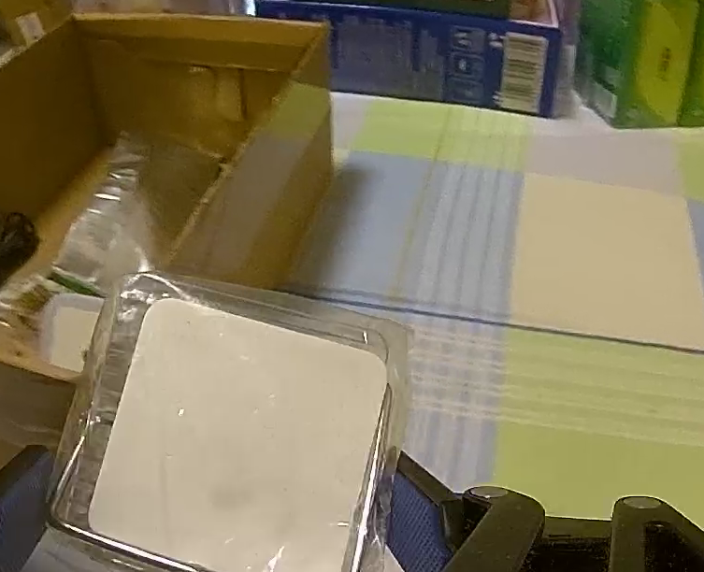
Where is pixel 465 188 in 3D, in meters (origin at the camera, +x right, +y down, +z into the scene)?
(0.090, -0.076, 0.543)

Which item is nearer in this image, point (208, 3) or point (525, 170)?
point (525, 170)

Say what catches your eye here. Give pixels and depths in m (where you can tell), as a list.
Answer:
- checked tablecloth (635, 300): 0.456 m
- clear plastic pack (233, 450)
- cardboard box (261, 207): 0.382 m

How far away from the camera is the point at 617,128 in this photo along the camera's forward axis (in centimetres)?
62.1

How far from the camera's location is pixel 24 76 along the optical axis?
1.495 ft

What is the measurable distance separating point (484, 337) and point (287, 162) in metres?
0.161

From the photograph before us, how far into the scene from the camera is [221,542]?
4.80 inches

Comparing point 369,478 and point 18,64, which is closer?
point 369,478

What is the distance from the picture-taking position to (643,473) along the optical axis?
35.6 cm

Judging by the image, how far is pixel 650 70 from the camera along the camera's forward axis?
586 millimetres

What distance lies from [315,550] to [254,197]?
26.6cm

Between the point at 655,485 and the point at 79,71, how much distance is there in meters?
0.508

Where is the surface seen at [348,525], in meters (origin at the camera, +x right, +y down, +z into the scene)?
(0.000, 0.045, 0.127)

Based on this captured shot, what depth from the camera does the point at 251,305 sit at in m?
0.137

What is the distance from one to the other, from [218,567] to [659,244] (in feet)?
1.534

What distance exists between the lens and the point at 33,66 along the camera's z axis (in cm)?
46.3

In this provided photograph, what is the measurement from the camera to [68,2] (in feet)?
3.704

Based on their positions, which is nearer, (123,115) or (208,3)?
(123,115)
